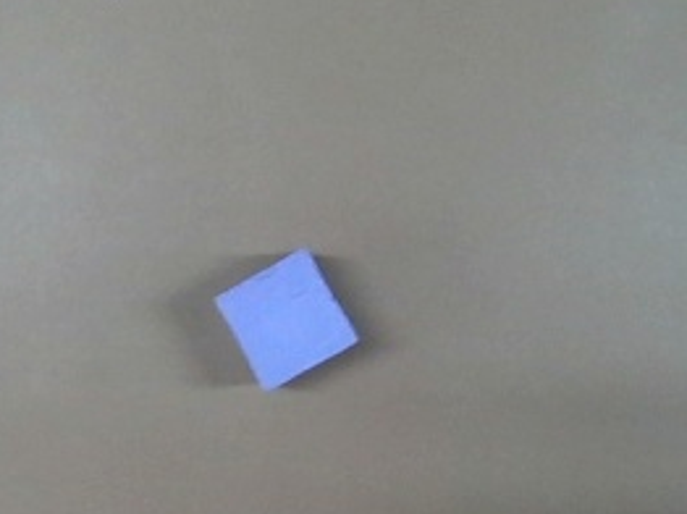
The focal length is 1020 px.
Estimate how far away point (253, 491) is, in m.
0.631
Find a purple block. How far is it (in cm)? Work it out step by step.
Location: (287, 321)
Edges: (238, 346), (331, 295)
Span in the image = √((331 - 238)² + (346 - 295)²) = 106 px
True span ≈ 5.8 cm
Distance from the camera = focal length × true span / span in the image = 1020 × 5.8 / 106 = 55.8 cm
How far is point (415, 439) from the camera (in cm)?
62.4
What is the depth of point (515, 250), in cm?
61.3
